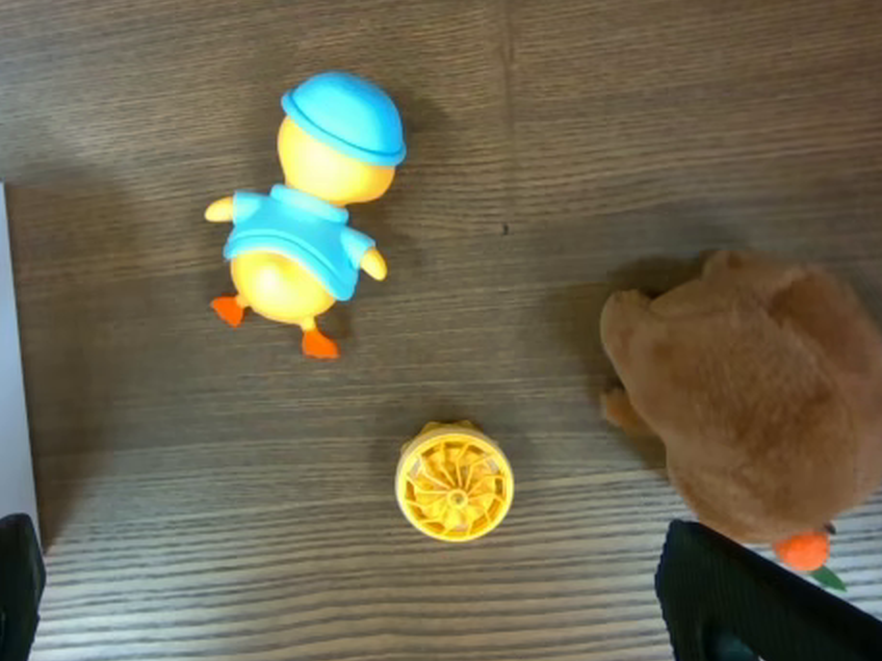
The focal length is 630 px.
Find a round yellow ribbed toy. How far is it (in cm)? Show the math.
Location: (457, 475)
Edge pixels: (397, 481), (513, 481)
Size in pixels = 513 - 397 = 116 px
Physical size: about 5.0 cm
Depth = focal length * physical size / size in pixels = 630 * 5.0 / 116 = 27.2 cm
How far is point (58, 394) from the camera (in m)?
0.307
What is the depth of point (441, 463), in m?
0.272
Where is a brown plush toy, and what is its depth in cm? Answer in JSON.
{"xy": [748, 355], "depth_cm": 20.6}
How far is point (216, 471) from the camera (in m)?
0.305
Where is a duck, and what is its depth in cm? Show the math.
Location: (297, 255)
Edge pixels: (254, 313), (385, 93)
Size in pixels = sqrt((385 - 254)^2 + (313 - 93)^2) = 256 px
Physical size: about 10.3 cm
Depth = focal length * physical size / size in pixels = 630 * 10.3 / 256 = 25.3 cm
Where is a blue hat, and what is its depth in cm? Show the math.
Location: (341, 108)
Edge pixels: (298, 86), (403, 142)
Size in pixels = sqrt((403 - 298)^2 + (142 - 86)^2) = 119 px
Physical size: about 4.7 cm
Depth = focal length * physical size / size in pixels = 630 * 4.7 / 119 = 24.9 cm
